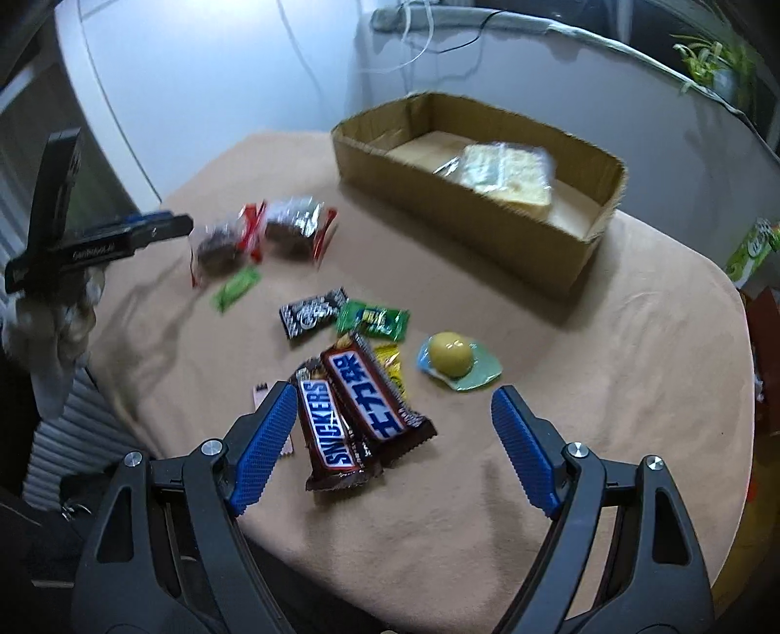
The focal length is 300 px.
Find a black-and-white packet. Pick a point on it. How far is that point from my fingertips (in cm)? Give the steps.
Where the fingertips would meet: at (394, 391), depth: about 12.9 cm
Black-and-white packet: at (312, 312), depth: about 20.2 cm
Forward = object depth - fingertip depth = 20.2 - 12.9 = 7.3 cm
Right of the fingertips: about -5.6 cm
Down from the fingertips: about -3.4 cm
Total distance = sqrt(forward^2 + right^2 + down^2) = sqrt(7.3^2 + (-5.6)^2 + (-3.4)^2) = 9.8 cm
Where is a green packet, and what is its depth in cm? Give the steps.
Pixel: (375, 319)
Opposite edges: (337, 316), (407, 326)
Apparent span = sqrt((407 - 337)^2 + (326 - 316)^2) = 71 px
Real span: about 4.8 cm
Depth = focal length * real span / apparent span = 300 * 4.8 / 71 = 20.3 cm
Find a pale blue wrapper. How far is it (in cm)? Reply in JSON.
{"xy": [451, 361], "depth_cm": 17.3}
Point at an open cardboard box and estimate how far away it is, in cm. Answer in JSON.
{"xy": [438, 195], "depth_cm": 20.9}
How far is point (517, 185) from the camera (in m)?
0.219
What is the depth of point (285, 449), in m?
0.160
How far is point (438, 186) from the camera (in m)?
0.200
